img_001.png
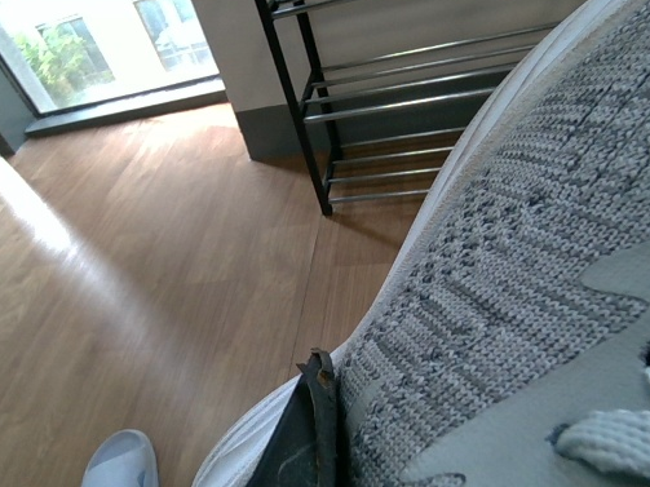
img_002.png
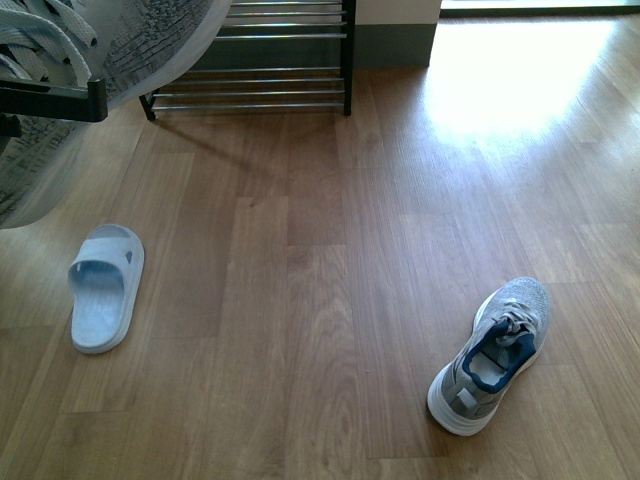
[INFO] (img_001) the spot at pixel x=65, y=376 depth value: 768 millimetres
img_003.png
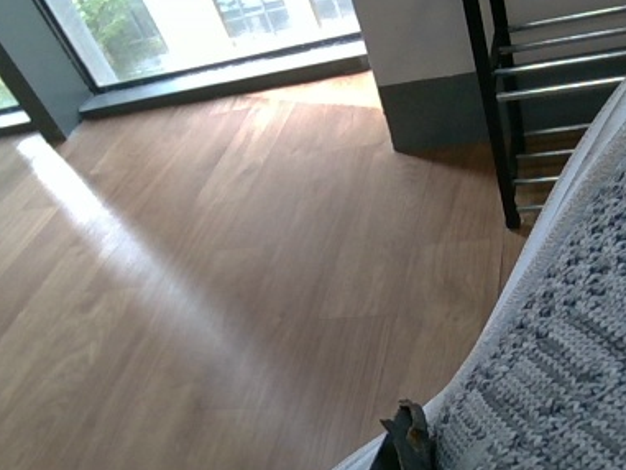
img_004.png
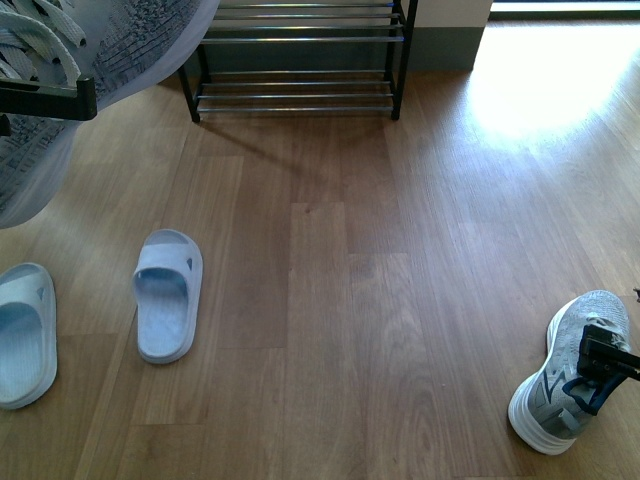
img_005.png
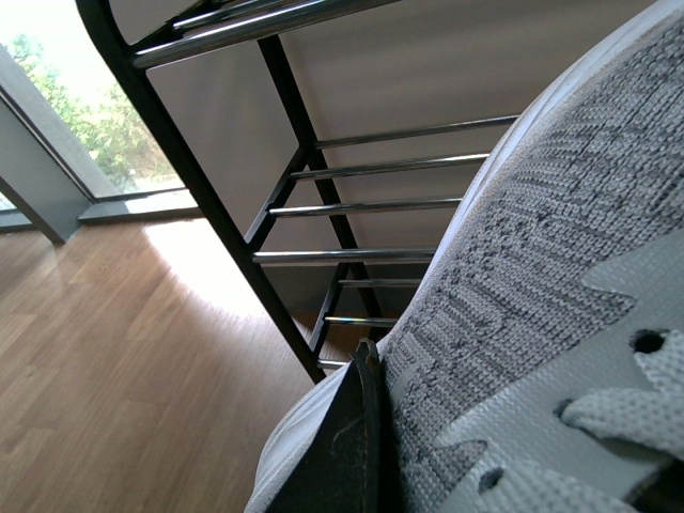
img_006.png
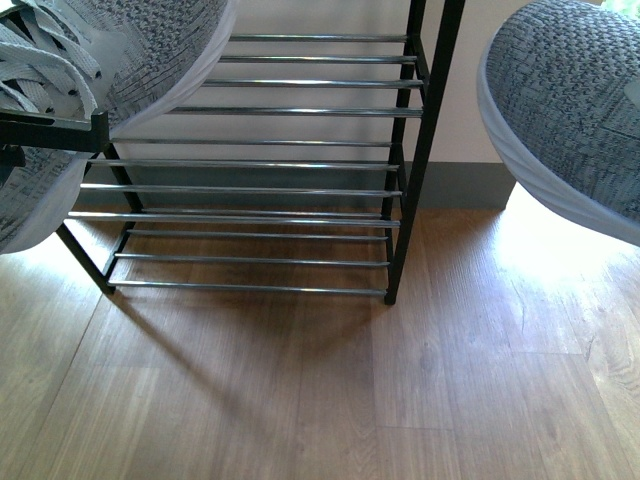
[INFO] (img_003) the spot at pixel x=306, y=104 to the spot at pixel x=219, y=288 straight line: 544 millimetres
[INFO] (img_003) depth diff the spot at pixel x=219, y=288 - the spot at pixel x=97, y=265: -176 millimetres
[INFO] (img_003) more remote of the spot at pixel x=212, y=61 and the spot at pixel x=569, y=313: the spot at pixel x=212, y=61
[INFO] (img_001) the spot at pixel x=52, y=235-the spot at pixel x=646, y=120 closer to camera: the spot at pixel x=646, y=120
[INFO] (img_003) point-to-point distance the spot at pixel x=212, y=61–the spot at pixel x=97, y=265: 691 millimetres
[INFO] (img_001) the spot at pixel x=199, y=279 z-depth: 856 millimetres
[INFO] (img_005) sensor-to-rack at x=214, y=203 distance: 347 millimetres
